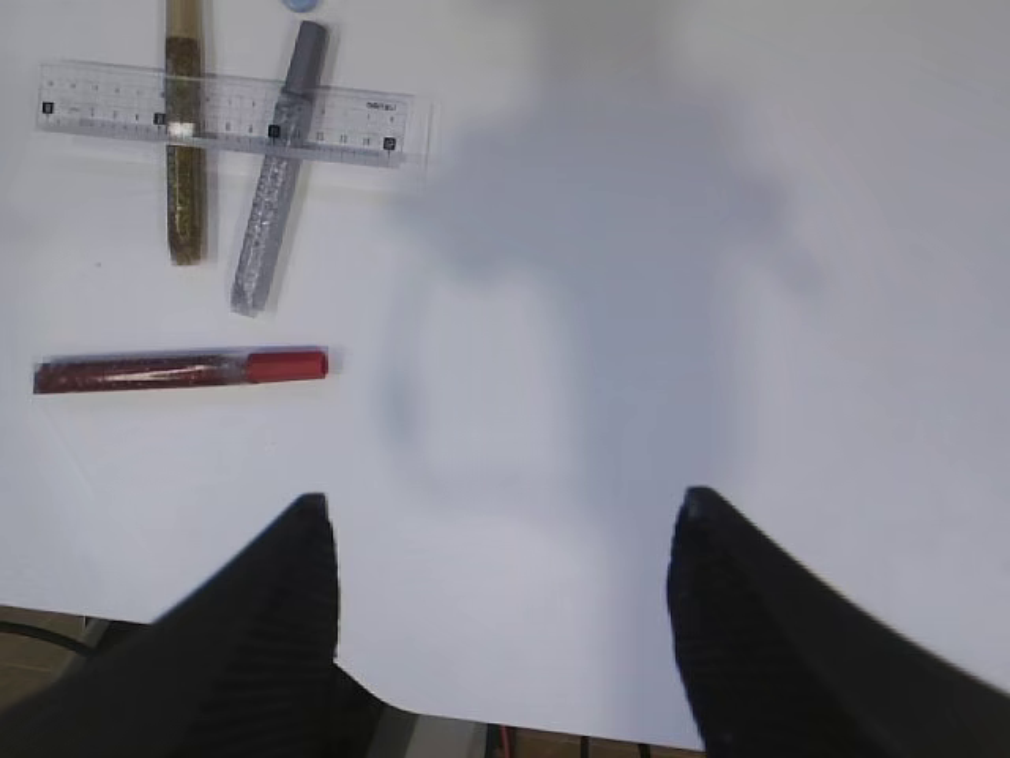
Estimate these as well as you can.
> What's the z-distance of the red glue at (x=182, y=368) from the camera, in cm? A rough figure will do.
I'd estimate 34 cm.
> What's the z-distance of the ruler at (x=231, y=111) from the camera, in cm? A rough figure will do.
I'd estimate 34 cm.
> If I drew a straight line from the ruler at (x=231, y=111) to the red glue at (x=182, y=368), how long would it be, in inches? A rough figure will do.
It's about 5 in.
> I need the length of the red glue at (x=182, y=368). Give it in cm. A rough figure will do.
It's about 13 cm long.
